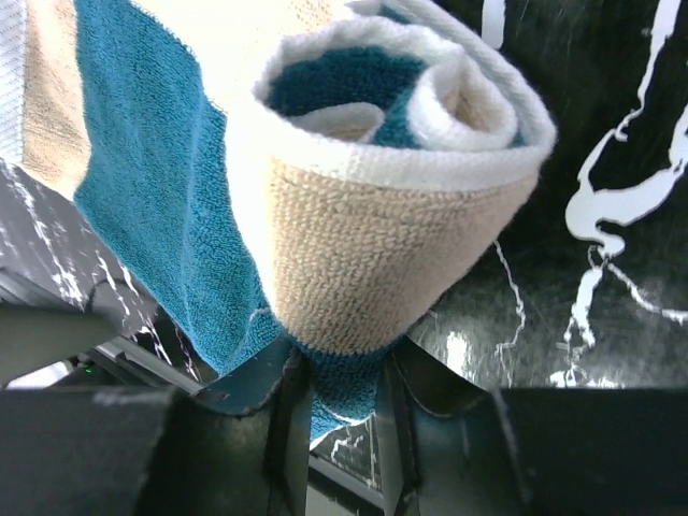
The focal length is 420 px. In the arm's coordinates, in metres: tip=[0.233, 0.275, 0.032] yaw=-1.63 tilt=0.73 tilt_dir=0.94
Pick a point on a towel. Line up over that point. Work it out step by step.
Towel: pixel (299, 167)
Where the gripper would land: (379, 289)
Error right in the image ≈ 0.027 m (as if seen from straight overhead; perspective puts the point's pixel left of the landing spot)
Error up in the image ≈ 0.069 m
Image right, in the arm's axes = (cos(yaw), sin(yaw)) = (cos(-1.63), sin(-1.63)) = (-0.059, -0.998)
Image up, in the arm's axes = (-sin(yaw), cos(yaw)) = (0.998, -0.059)
Move = error right * image right + error up * image up = 0.027 * (-0.059, -0.998) + 0.069 * (0.998, -0.059) = (0.067, -0.031) m
New position = tip + move = (0.233, 0.275) + (0.067, -0.031) = (0.300, 0.244) m
Distance to move = sqrt(0.067^2 + (-0.031)^2) = 0.074 m
Lined up before the move (within 0.02 m)? 0.074 >= 0.02, so no
